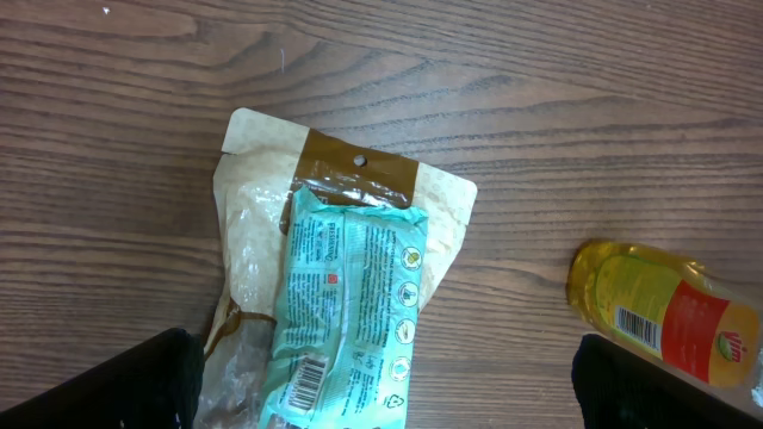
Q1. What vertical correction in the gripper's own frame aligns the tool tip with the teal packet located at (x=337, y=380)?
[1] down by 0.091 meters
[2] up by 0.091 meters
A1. 1

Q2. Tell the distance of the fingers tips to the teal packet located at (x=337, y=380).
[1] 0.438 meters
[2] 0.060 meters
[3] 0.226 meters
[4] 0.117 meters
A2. 4

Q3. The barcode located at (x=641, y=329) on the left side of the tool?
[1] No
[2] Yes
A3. 1

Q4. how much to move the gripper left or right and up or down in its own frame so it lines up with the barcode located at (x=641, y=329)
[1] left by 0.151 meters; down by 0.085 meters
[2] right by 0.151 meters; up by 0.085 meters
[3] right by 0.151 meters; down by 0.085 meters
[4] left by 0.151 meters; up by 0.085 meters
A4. 3

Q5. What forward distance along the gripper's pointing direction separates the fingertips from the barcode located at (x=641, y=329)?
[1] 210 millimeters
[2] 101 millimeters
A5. 2

